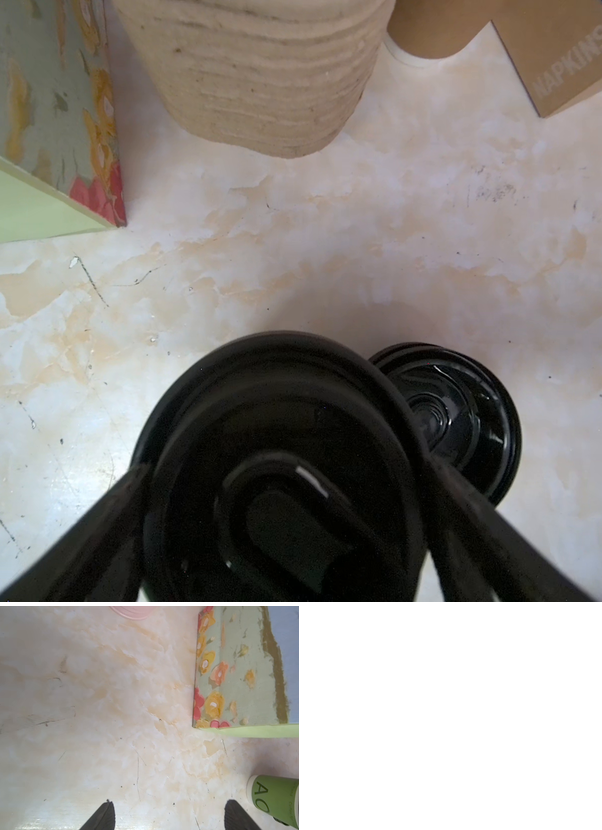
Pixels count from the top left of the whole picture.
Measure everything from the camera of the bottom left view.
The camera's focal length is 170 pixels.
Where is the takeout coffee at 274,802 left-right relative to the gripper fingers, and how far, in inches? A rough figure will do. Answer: right: 8 inches
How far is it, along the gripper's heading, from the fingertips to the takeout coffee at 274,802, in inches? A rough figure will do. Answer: ~6 inches
